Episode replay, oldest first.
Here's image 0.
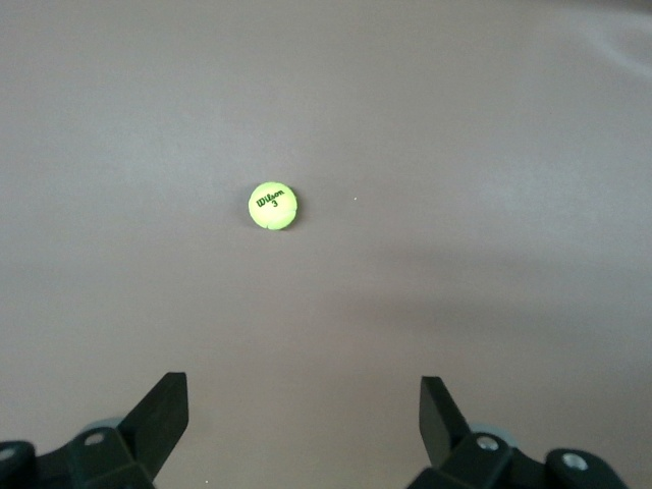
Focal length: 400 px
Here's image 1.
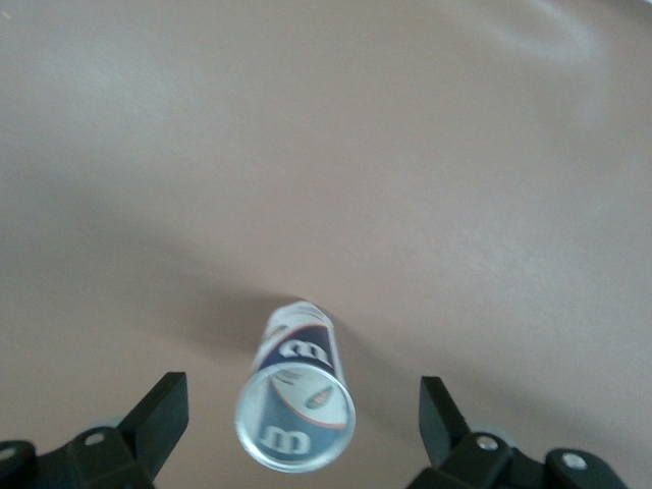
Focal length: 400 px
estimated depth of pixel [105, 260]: 44.8 centimeters.
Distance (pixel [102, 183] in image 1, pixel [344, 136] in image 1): 27.8 centimeters.
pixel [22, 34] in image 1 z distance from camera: 42.3 centimeters.
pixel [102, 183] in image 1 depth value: 44.0 centimeters.
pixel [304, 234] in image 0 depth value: 61.4 centimeters.
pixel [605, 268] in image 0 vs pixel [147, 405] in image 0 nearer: Pixel [147, 405] in image 0.
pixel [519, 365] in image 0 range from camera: 64.2 centimeters.
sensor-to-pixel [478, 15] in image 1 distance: 44.4 centimeters.
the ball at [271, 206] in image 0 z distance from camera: 54.7 centimeters.
